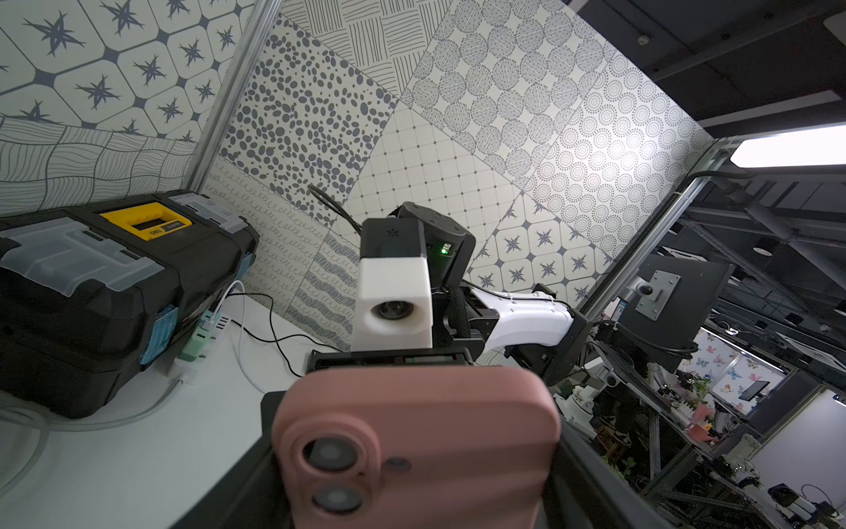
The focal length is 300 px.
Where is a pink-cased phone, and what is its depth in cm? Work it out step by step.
Position in the image: (403, 447)
Opposite edges: (273, 447), (555, 447)
Apparent size = 555 - 273 = 282 px
Real size ~ 7.0 cm
Distance = focal length * real size / apparent size = 300 * 7.0 / 282 = 7.4 cm
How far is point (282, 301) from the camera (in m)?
0.832
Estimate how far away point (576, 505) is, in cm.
7.0
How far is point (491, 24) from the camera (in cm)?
65.5
